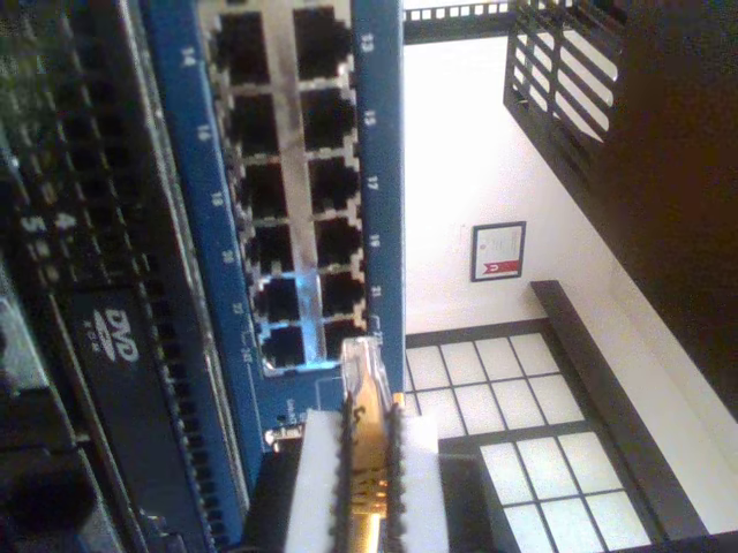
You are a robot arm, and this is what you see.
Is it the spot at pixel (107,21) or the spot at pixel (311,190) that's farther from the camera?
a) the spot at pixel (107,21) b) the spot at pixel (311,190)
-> b)
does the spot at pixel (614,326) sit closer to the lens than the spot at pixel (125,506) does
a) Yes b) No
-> b)
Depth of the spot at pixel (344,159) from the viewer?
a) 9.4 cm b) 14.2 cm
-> b)
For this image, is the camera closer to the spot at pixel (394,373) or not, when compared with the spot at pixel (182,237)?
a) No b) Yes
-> a)
